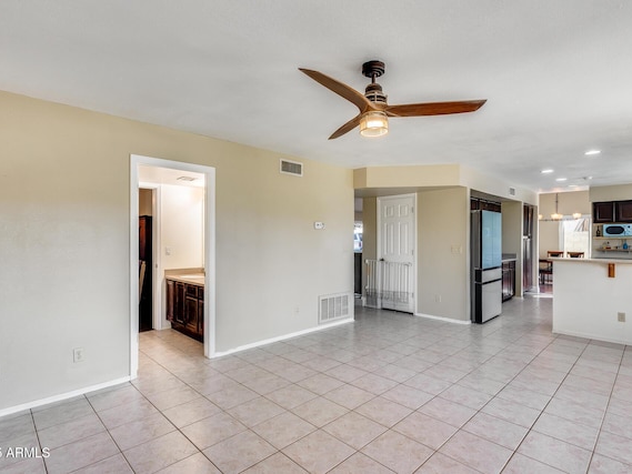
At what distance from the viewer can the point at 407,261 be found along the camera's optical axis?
245 inches

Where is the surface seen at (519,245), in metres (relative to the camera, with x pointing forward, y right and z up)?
(7.89, 4.75, -0.21)

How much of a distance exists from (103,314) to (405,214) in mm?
4819

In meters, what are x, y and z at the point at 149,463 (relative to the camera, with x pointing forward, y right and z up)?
(2.16, -1.02, -1.39)

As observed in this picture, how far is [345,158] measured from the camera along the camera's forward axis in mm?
4957

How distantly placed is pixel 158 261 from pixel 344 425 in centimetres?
397

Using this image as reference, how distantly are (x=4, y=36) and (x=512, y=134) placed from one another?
4285mm

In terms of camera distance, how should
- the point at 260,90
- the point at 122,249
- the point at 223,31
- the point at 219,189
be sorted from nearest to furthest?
the point at 223,31
the point at 260,90
the point at 122,249
the point at 219,189

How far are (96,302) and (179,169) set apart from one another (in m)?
1.54

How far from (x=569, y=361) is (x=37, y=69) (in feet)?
18.4

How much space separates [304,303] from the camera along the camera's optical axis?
506 cm

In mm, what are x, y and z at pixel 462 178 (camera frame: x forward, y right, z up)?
(5315, 2299, 920)

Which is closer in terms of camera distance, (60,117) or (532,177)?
(60,117)

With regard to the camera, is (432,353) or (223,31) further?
(432,353)

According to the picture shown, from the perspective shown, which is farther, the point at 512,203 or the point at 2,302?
the point at 512,203

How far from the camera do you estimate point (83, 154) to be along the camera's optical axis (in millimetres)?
3165

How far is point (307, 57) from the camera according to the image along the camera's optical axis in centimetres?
216

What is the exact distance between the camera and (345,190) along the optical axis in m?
5.65

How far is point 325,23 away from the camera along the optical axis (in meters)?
1.82

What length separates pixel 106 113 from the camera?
3266 millimetres

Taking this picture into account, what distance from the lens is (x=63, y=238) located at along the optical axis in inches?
121

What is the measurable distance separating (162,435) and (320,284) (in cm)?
311

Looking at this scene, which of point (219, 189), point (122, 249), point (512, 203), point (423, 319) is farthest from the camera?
point (512, 203)
